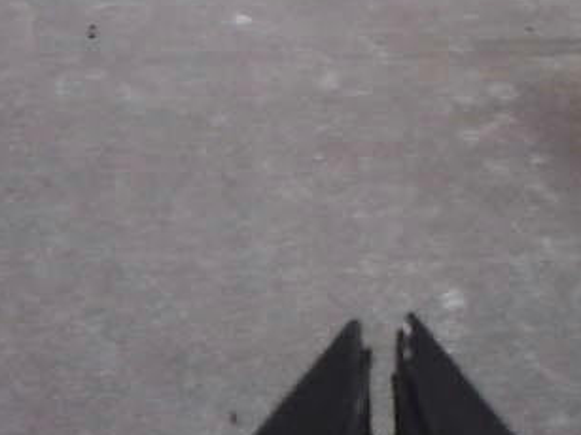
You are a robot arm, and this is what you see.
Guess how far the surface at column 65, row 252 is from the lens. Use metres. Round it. 0.32 metres
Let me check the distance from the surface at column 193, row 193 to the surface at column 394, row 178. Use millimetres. 81 millimetres
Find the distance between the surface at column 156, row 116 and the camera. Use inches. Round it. 15 inches
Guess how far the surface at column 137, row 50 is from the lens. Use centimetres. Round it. 44 centimetres
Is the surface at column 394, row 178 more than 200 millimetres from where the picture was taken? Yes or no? Yes
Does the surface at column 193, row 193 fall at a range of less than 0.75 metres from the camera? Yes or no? Yes
